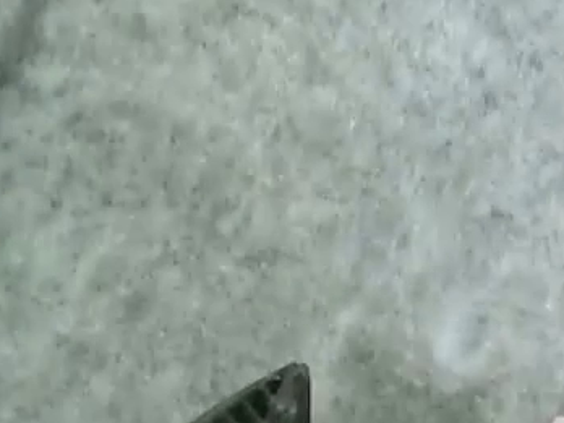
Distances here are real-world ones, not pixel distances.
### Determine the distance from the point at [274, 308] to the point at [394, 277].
2.5 cm

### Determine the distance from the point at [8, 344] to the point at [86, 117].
4.8 cm

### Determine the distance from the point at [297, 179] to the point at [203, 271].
2.7 cm

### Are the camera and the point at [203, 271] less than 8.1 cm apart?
no

